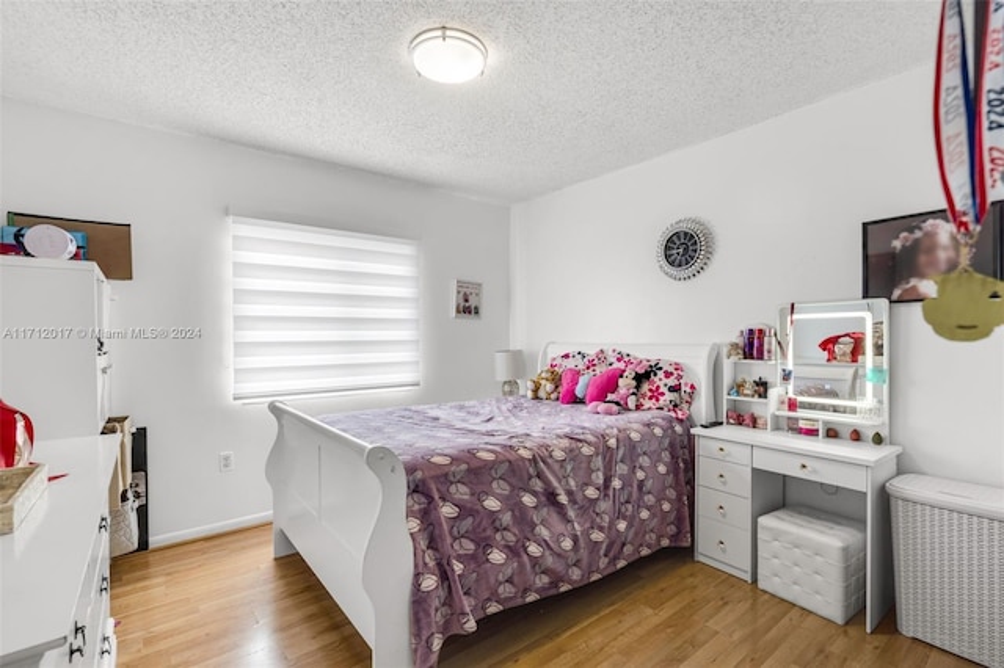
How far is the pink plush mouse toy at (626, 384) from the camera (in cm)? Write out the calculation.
Edges: (644, 360), (618, 407)
Real span ≈ 35.3 cm
Span in the image = sqrt((644 - 618)^2 + (407 - 360)^2) = 54 px
Focal length ≈ 480 px
Depth = focal length * real span / span in the image = 480 * 35.3 / 54 = 313.8 cm
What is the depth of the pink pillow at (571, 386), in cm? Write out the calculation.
Edges: (572, 368), (566, 404)
Real span ≈ 26.2 cm
Span in the image = sqrt((572 - 566)^2 + (404 - 368)^2) = 36 px
Depth = focal length * real span / span in the image = 480 * 26.2 / 36 = 349.3 cm
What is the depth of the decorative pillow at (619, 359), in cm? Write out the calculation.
Edges: (607, 355), (635, 358)
Real span ≈ 20.6 cm
Span in the image = sqrt((635 - 607)^2 + (358 - 355)^2) = 28 px
Depth = focal length * real span / span in the image = 480 * 20.6 / 28 = 353.1 cm
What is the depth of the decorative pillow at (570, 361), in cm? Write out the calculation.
Edges: (547, 363), (586, 359)
Real span ≈ 30.9 cm
Span in the image = sqrt((586 - 547)^2 + (363 - 359)^2) = 39 px
Depth = focal length * real span / span in the image = 480 * 30.9 / 39 = 380.3 cm
